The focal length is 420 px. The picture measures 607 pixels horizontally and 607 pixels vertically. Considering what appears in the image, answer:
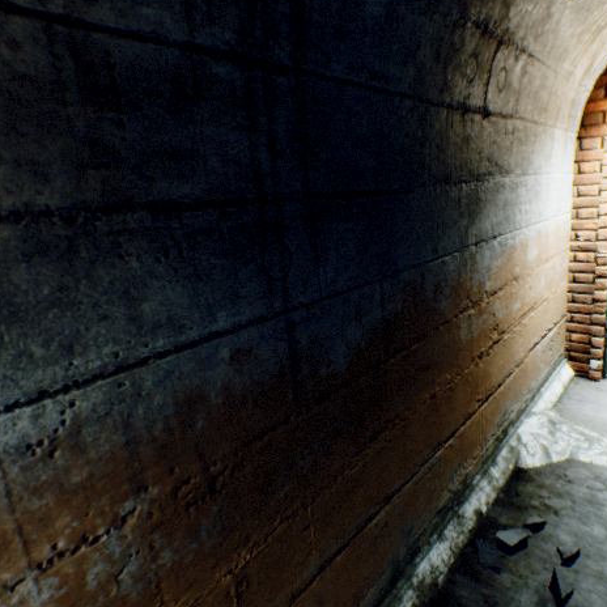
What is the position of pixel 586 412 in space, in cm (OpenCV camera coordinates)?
(236, 90, 333)

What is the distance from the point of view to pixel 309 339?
134 centimetres

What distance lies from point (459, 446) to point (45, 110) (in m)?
2.33

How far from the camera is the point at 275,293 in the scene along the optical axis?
1216mm

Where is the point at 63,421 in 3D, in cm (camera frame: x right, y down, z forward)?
(-47, 23, 86)

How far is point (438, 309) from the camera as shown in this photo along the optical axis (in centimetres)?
196

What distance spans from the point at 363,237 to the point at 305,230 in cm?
29

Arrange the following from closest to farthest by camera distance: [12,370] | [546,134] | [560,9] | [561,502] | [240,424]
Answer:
[12,370]
[240,424]
[560,9]
[561,502]
[546,134]

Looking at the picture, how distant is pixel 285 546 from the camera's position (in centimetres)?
136

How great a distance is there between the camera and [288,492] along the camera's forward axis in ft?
4.40

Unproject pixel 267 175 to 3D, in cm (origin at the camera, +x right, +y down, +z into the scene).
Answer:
(-9, -35, 115)

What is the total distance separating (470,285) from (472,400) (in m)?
0.69

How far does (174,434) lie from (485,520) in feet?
7.13

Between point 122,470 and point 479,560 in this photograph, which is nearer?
point 122,470

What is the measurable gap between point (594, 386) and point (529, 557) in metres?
2.27

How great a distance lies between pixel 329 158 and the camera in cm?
131

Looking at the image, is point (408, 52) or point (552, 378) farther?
point (552, 378)

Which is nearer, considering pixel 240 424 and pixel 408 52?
pixel 240 424

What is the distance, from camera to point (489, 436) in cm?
265

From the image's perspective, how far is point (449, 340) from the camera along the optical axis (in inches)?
81.7

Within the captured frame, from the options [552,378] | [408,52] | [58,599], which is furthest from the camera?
[552,378]

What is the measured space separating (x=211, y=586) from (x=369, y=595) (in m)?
0.92

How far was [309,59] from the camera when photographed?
3.88 feet
